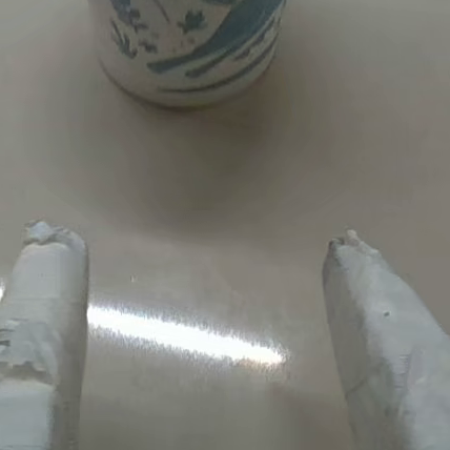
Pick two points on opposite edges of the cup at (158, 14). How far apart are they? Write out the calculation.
Physical size ≈ 5.0 cm
Opposite edges: (91, 14), (283, 14)
Apparent size = 283 - 91 = 192 px
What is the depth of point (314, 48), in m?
0.21
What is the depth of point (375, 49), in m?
0.20
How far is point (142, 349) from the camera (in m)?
0.17
